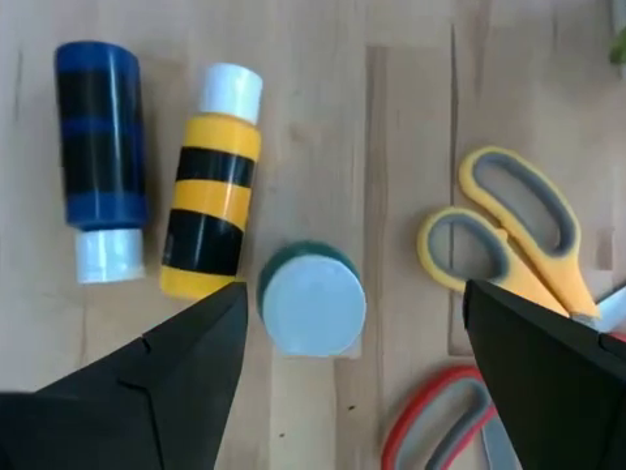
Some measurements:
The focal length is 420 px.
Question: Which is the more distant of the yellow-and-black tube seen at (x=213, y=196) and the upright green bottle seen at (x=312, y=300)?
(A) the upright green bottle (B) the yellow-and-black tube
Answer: B

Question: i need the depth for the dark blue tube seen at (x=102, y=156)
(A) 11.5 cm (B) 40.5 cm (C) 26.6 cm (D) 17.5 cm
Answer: D

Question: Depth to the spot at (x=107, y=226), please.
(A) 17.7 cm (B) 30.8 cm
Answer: A

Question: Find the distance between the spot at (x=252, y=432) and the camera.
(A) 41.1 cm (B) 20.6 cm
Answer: B

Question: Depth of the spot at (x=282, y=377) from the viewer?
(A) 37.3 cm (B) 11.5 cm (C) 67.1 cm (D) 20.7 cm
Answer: D

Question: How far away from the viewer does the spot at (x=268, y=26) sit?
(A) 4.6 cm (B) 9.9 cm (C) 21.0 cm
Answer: C

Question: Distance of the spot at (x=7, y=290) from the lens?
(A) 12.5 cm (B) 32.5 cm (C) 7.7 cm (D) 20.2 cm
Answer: D

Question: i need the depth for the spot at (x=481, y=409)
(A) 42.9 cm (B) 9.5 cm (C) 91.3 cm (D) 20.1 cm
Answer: D

